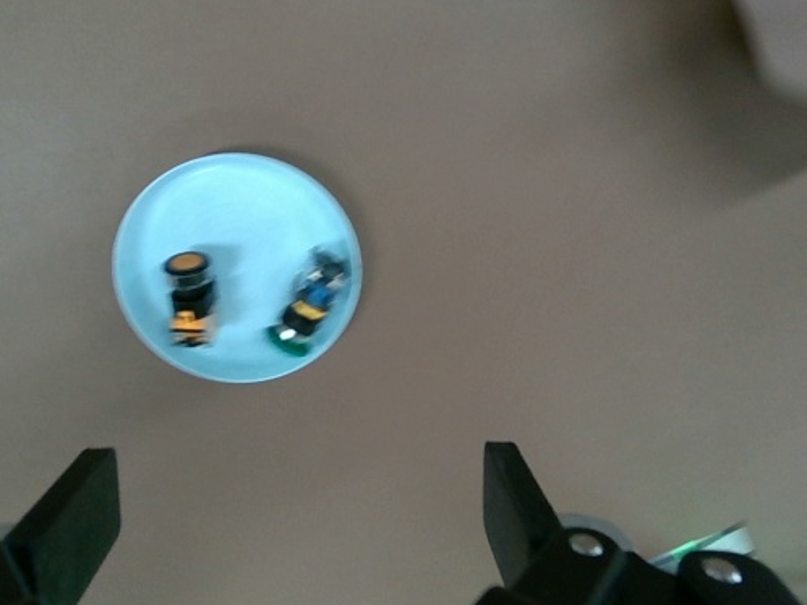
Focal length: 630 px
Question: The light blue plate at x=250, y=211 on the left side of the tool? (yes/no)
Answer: yes

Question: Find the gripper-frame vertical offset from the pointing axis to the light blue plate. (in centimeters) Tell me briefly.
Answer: Target offset 4.3 cm up.

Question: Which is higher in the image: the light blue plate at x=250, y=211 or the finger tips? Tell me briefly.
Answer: The light blue plate at x=250, y=211 is higher in the image.

